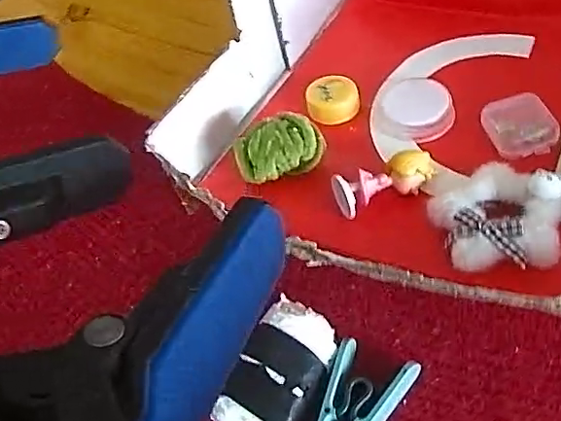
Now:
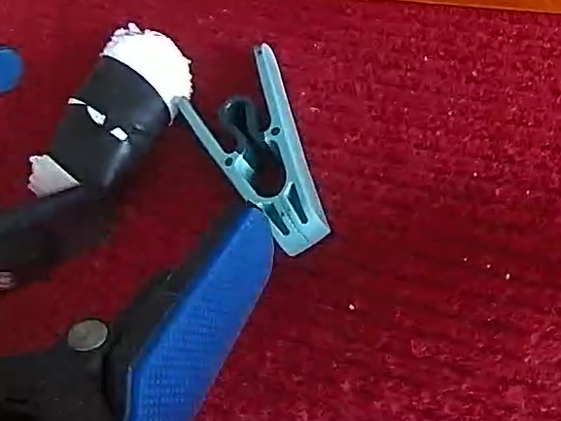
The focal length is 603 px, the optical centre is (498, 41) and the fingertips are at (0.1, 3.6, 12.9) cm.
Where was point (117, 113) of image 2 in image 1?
[291, 375]
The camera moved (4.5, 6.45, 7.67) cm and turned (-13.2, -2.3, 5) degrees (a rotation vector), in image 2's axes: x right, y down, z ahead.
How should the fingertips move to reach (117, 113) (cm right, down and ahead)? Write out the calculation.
In image 1: (291, 375)
Lens distortion: too large to triangulate
Depth ~ 14.1 cm
Right of the camera ~ -10.5 cm
Down from the camera ~ 2.0 cm
Offset = (right, down, depth) - fingertips = (-10.5, 2.0, 14.1) - (0.1, 3.6, 12.9) = (-10.6, -1.6, 1.2) cm
Between the fingers? no
